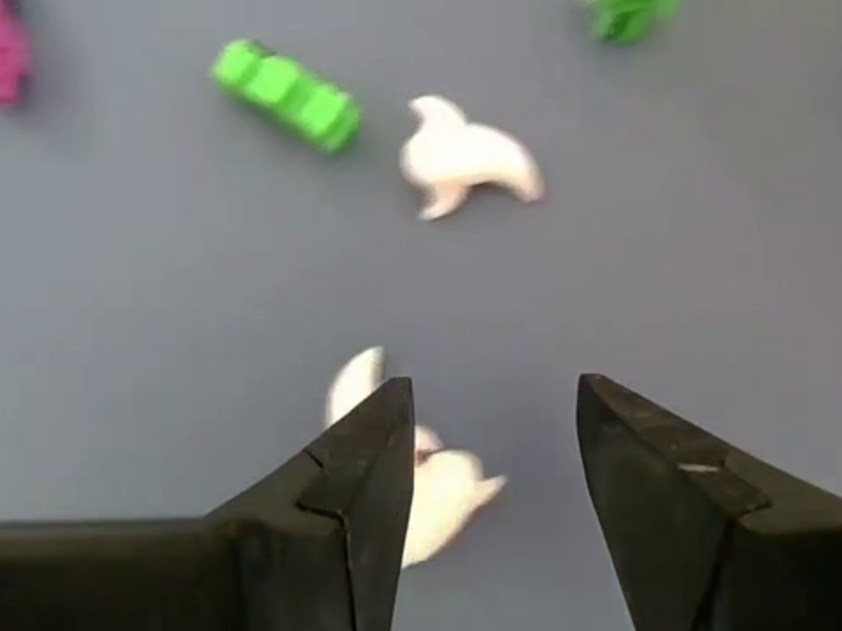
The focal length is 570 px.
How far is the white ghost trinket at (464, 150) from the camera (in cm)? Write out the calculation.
Actual size ≈ 2.8 cm
Opposite edges: (400, 163), (518, 140)
Size in the image = √((518 - 400)² + (163 - 140)²) = 120 px
Depth = focal length · actual size / size in the image = 570 · 2.8 / 120 = 13.3 cm
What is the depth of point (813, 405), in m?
0.136
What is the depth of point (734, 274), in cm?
13.8
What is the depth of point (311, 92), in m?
0.125
